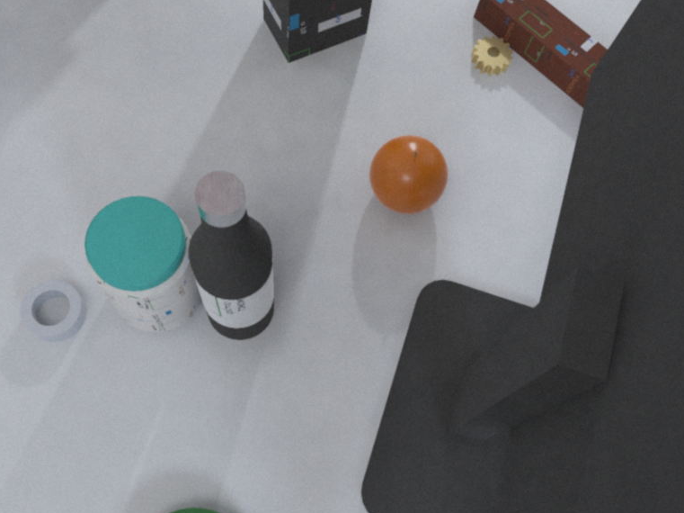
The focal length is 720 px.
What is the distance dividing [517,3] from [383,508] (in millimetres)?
515

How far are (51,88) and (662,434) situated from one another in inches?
25.24

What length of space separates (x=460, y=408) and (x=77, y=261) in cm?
36.1

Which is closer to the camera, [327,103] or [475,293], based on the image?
[475,293]

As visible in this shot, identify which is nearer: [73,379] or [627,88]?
[627,88]

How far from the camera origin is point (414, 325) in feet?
2.115

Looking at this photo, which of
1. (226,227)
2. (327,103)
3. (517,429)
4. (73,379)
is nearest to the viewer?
(226,227)

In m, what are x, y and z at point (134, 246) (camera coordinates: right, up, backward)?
(-0.154, 0.008, -0.534)

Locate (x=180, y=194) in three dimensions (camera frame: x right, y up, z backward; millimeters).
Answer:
(-153, 58, -684)

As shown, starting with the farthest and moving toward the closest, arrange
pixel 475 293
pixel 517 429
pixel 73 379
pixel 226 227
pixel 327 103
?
1. pixel 327 103
2. pixel 475 293
3. pixel 73 379
4. pixel 517 429
5. pixel 226 227

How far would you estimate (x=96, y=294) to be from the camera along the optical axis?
2.108ft

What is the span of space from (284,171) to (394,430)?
26.6cm

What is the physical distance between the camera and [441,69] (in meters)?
0.759

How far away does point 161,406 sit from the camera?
61.2 centimetres

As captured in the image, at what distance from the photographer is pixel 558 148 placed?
735mm

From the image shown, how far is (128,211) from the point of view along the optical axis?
21.43 inches

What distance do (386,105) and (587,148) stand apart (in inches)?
9.42

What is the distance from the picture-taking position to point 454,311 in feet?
2.139

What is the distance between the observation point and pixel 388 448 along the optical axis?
60.4cm

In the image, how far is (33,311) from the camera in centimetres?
61.9

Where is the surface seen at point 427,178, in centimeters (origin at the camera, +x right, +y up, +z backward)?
(7.5, 6.9, -64.0)

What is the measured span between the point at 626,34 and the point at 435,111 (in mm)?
223
